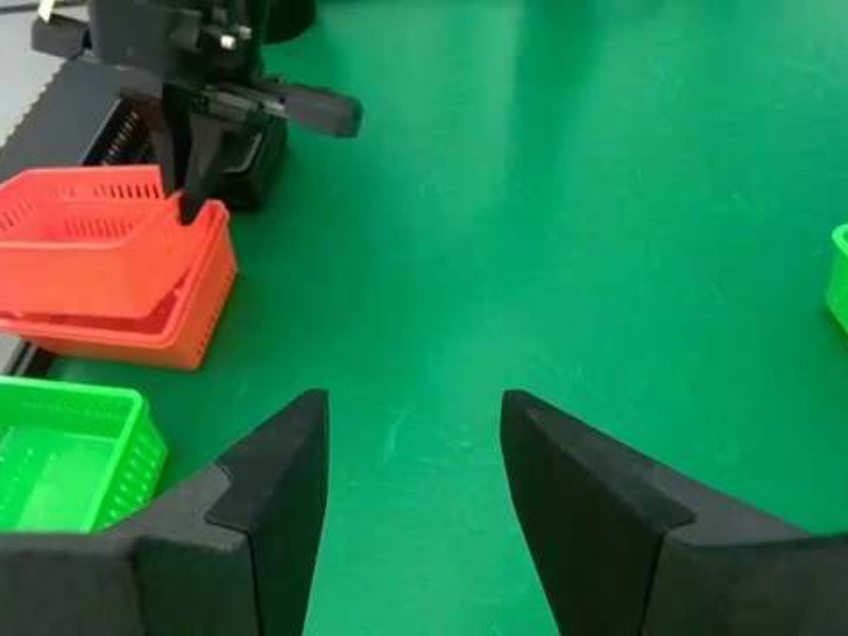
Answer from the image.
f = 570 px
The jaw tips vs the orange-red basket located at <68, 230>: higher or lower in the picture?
Lower.

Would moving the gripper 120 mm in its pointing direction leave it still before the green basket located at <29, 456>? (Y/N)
Y.

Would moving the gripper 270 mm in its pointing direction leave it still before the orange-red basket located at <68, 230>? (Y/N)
Y.

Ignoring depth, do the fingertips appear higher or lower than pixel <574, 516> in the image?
Higher.

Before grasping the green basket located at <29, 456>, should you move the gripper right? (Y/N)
N.

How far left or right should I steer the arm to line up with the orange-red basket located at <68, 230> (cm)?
Left: 24.0 cm.

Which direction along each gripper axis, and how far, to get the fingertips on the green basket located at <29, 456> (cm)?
Left: 23.6 cm, then down: 15.9 cm, then forward: 23.0 cm.

